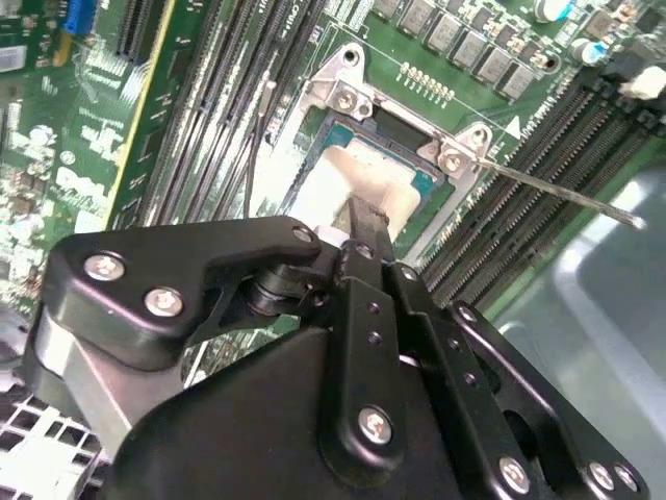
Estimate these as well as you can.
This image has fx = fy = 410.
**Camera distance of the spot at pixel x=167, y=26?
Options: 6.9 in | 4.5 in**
4.5 in

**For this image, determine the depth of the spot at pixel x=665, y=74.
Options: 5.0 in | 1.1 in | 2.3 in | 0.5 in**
5.0 in

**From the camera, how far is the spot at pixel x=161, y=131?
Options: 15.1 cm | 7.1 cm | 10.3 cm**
15.1 cm

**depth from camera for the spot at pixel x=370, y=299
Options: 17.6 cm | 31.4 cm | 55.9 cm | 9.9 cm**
9.9 cm

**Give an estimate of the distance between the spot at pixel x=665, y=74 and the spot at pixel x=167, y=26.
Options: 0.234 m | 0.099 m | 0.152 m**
0.152 m

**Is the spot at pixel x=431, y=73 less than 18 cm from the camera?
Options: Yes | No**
Yes

